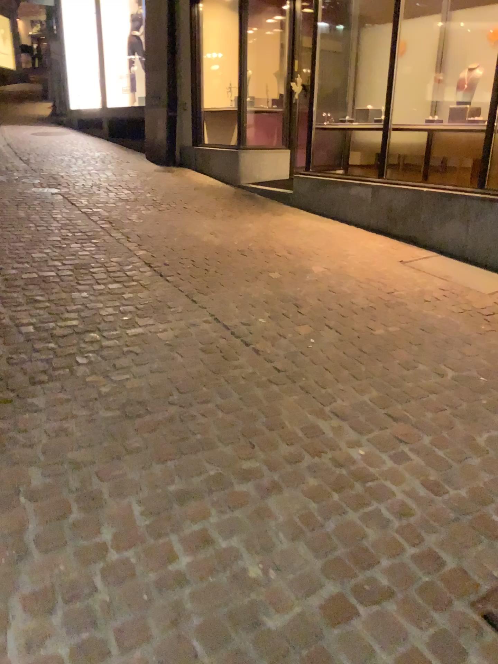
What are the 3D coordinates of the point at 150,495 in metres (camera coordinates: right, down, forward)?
(-0.32, 0.57, 1.82)

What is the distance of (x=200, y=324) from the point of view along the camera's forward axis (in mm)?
3131

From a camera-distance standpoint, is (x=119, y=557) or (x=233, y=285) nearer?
(x=119, y=557)

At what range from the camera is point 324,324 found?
3238mm

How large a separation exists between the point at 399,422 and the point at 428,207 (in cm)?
316

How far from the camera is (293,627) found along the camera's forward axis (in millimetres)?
1403

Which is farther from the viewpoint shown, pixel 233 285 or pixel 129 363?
pixel 233 285

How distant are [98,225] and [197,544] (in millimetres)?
3733

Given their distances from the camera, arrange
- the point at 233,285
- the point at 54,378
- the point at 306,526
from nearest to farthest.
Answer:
the point at 306,526 → the point at 54,378 → the point at 233,285

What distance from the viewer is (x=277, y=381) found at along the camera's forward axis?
8.52ft

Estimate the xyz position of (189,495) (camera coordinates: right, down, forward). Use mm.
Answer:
(-196, 571, 1839)

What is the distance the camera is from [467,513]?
186cm

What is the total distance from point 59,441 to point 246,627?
39.7 inches

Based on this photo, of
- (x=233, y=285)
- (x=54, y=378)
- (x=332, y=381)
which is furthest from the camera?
(x=233, y=285)

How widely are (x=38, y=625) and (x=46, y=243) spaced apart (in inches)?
134

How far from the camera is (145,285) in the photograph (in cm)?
363

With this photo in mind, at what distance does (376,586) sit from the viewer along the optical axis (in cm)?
155

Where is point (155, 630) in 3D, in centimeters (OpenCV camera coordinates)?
(-23, 76, 137)

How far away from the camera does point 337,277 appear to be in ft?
13.2

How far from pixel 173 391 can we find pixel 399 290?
206cm

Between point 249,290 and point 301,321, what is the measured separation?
564 millimetres

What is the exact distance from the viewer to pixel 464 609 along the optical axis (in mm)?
1524
